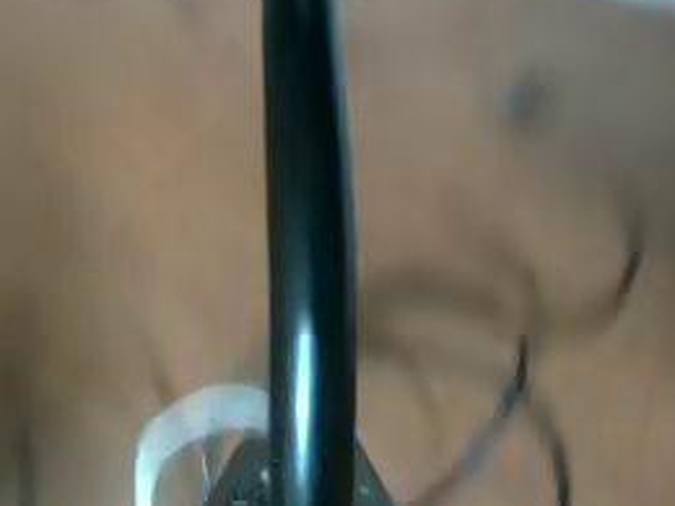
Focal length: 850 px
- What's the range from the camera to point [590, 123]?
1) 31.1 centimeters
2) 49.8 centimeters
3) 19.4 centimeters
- 2
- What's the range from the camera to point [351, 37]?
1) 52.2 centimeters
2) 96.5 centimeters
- 1
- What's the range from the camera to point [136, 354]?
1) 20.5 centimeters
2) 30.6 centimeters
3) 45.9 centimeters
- 3
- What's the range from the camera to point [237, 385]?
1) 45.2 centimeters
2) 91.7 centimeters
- 1
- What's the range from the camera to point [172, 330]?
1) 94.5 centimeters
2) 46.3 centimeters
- 2
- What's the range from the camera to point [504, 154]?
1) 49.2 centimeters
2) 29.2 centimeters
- 1
